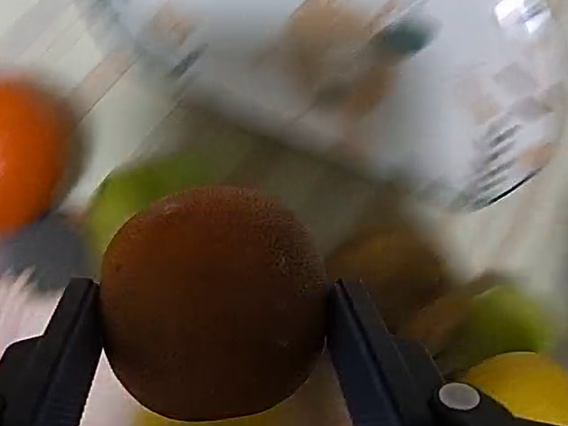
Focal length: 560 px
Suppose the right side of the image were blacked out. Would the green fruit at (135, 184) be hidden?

No.

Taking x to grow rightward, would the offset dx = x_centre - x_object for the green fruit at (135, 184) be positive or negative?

Positive.

